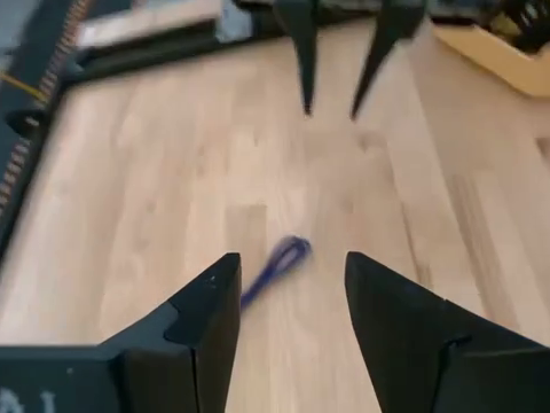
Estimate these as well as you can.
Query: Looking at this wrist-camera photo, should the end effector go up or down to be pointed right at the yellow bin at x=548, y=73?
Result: up
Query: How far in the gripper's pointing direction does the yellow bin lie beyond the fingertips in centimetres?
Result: ~28.9 cm
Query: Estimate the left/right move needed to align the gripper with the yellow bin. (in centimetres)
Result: right 27.0 cm
